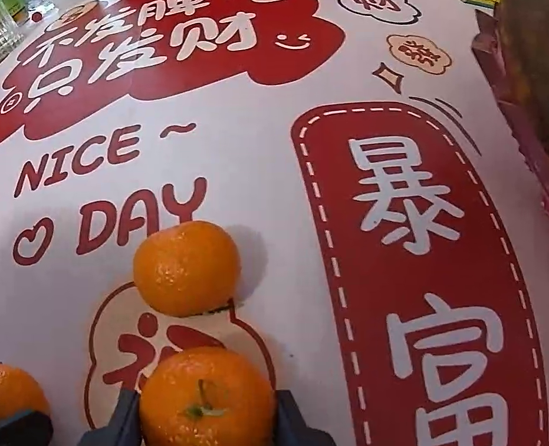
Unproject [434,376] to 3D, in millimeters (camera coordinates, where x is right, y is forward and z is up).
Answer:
(65, 122, -55)

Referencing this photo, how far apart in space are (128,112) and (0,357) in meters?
0.169

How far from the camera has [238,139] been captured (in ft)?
0.629

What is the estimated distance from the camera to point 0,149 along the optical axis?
22.4cm

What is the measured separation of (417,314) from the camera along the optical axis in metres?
0.135

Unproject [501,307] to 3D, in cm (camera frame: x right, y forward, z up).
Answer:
(10.3, 13.4, -3.0)

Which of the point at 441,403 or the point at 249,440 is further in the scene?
the point at 441,403

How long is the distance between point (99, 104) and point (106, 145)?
2.01 inches

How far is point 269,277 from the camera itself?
0.148 metres

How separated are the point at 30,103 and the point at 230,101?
187 millimetres

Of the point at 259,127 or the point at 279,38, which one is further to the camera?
the point at 279,38

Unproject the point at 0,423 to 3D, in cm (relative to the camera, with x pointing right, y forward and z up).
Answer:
(-9.0, 8.0, -6.3)

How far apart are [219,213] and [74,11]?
0.429 metres

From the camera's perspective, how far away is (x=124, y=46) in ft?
0.906

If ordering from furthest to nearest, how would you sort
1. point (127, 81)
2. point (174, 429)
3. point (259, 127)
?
point (127, 81) > point (259, 127) > point (174, 429)

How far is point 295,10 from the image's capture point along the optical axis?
27.9 centimetres

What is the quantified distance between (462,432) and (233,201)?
0.463 ft

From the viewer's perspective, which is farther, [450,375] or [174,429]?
[450,375]

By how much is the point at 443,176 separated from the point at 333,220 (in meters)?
0.067

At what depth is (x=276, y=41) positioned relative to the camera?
0.814 ft

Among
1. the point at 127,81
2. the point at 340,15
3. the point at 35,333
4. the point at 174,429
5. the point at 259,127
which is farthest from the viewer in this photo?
the point at 340,15

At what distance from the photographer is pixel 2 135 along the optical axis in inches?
9.26

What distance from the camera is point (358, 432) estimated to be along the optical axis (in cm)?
11.3
